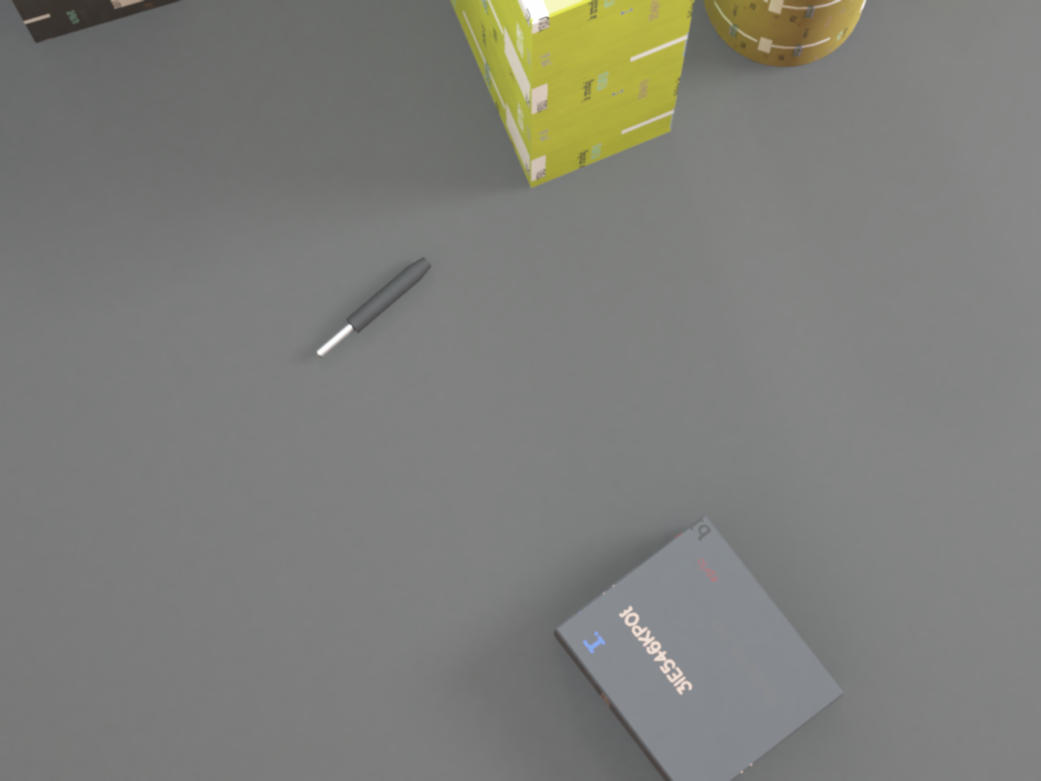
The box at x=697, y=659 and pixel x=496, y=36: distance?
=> 0.250 m
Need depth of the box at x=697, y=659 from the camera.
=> 1.142 m
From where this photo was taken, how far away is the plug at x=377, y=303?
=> 1.188 m
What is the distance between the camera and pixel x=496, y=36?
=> 1.104 m
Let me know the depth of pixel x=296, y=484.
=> 1.183 m
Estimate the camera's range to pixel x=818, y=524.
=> 1.180 m
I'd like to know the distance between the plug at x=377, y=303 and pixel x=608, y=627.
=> 0.162 m
